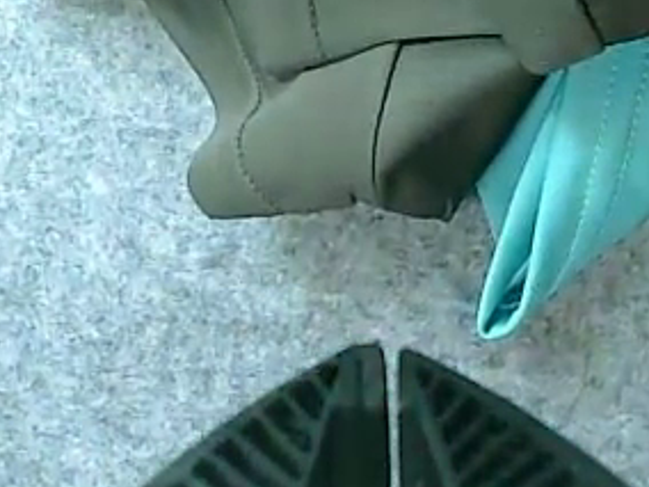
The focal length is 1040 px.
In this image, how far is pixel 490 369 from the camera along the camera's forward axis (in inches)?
9.48

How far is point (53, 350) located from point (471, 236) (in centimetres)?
11.8

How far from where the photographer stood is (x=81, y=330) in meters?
0.28

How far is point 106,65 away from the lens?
10.35 inches

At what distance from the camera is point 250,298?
0.856 feet

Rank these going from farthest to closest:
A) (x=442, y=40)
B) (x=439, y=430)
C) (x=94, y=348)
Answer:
(x=94, y=348) > (x=442, y=40) > (x=439, y=430)

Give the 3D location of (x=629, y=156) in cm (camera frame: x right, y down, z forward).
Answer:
(5.9, -1.7, 19.7)

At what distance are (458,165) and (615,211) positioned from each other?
0.109ft

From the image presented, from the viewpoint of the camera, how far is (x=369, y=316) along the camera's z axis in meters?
0.25

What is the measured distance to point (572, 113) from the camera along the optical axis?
0.643 ft

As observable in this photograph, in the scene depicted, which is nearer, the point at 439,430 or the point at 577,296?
the point at 439,430

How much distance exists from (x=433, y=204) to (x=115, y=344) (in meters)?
0.10

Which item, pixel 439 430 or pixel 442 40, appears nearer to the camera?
pixel 439 430

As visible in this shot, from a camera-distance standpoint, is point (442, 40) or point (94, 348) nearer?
point (442, 40)

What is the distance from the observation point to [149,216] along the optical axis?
0.27 metres

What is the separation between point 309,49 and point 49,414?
0.433 ft

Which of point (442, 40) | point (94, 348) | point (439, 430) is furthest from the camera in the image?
point (94, 348)

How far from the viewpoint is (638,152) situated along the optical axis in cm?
19.6

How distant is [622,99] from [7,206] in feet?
0.54

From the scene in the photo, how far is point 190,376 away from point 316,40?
0.10 metres

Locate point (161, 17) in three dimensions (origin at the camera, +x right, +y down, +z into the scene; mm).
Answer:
(-39, -54, 250)

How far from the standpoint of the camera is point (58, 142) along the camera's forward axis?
27.2 centimetres

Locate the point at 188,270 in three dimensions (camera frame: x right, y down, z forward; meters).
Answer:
(-0.034, 0.007, 0.266)
